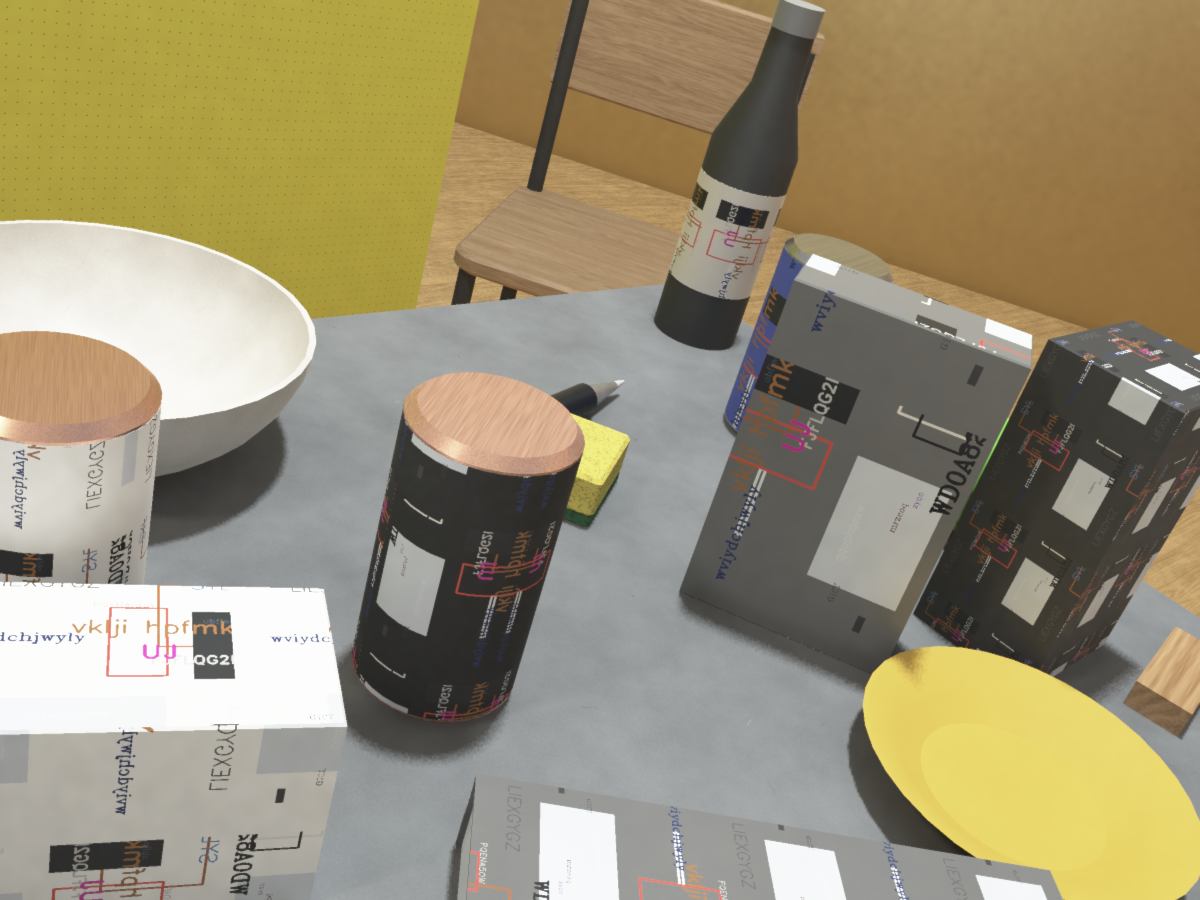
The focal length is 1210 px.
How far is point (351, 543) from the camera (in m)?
0.55
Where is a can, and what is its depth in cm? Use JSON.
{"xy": [463, 544], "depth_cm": 41.6}
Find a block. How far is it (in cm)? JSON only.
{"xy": [1169, 683], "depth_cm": 59.8}
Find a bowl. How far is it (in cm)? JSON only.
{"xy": [165, 323], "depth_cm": 62.6}
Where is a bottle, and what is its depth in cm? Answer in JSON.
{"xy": [740, 191], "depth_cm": 78.5}
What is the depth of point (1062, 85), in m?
3.58
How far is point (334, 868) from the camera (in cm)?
39.3
